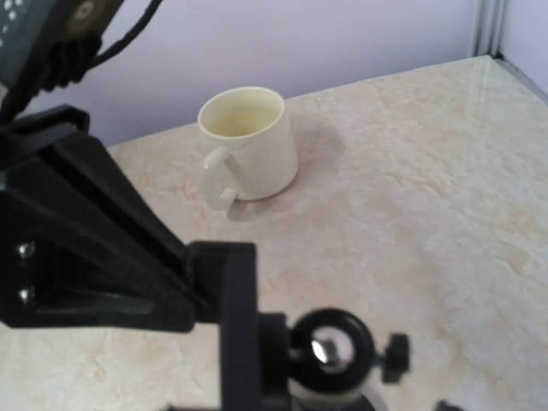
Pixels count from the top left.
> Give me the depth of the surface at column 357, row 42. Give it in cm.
60.8
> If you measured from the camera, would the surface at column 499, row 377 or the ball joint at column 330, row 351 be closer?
ball joint at column 330, row 351
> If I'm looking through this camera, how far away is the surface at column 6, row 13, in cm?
10.6
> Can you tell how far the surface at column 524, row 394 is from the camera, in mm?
292
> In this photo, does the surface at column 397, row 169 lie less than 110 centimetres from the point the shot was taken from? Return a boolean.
true
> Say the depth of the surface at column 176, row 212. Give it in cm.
47.4
